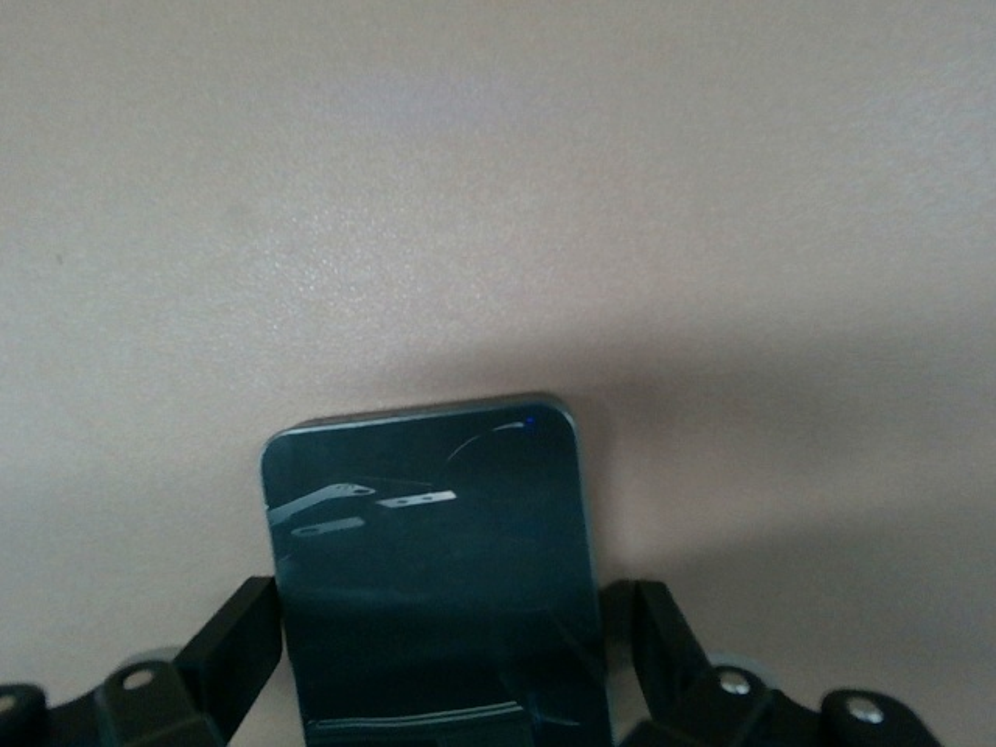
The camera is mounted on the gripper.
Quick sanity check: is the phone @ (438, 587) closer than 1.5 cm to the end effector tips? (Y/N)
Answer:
N
